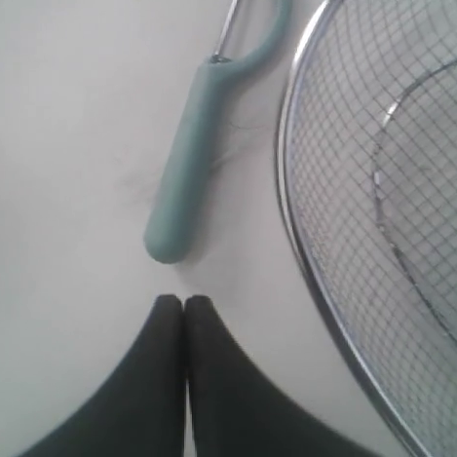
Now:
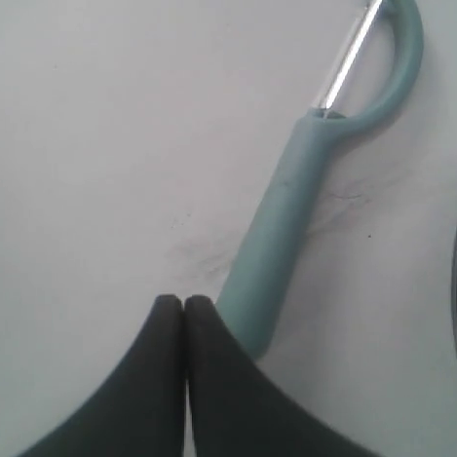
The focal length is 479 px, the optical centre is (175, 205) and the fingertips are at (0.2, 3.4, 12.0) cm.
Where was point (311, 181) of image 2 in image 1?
[208, 116]
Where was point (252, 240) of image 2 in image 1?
[168, 167]
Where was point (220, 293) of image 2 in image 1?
[150, 215]
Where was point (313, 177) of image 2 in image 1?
[210, 112]
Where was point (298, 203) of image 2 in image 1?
[199, 134]
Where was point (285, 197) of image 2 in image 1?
[189, 131]
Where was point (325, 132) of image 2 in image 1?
[216, 74]
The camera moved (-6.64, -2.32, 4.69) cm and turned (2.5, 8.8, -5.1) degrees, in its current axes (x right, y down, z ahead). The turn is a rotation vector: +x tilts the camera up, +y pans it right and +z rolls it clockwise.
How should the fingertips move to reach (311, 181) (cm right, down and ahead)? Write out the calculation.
In image 1: (208, 116)
Lens distortion: small
Without the rotation = (208, 116) rotated by (-2.5, -8.8, 5.1) degrees = (141, 137)
Disparity in x = 141 - 311 = -170 px
Pixels from centre = 141 - 175 = -34 px
Depth = (focal length * move right - pixels from centre * move ahead) / disparity = (479 * (-6.64) - (-34) * 4.69) / (-170) = (-3180.56 - (-159.46)) / (-170) = -3021.1 / (-170) = 17.8 cm
Right of the camera = (x - centre x) * depth / focal length = (311 - 175) * 17.8 / 479 = 5.1 cm
Down from the camera = (y - centre y) * depth / focal length = (181 - 205) * 17.8 / 479 = -0.9 cm
From the fingertips = (right, down, depth) - fingertips = (5.1, -0.9, 17.8) - (0.2, 3.4, 12.0) = (4.9, -4.3, 5.8) cm
If I closed now, would that point be between the fingertips? no
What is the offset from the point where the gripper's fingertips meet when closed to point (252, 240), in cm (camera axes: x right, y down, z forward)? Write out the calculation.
In image 1: (168, 167)
Lens distortion: small
Without the rotation = (168, 167) rotated by (-2.5, -8.8, 5.1) degrees = (96, 184)
Disparity in x = 96 - 252 = -156 px
Pixels from centre = 96 - 175 = -79 px
Depth = (focal length * move right - pixels from centre * move ahead) / disparity = (479 * (-6.64) - (-79) * 4.69) / (-156) = (-3180.56 - (-370.51)) / (-156) = -2810.05 / (-156) = 18.0 cm
Right of the camera = (x - centre x) * depth / focal length = (252 - 175) * 18.0 / 479 = 2.9 cm
Down from the camera = (y - centre y) * depth / focal length = (240 - 205) * 18.0 / 479 = 1.3 cm
From the fingertips = (right, down, depth) - fingertips = (2.9, 1.3, 18.0) - (0.2, 3.4, 12.0) = (2.7, -2.1, 6.0) cm
If I closed now, would that point be between the fingertips? no
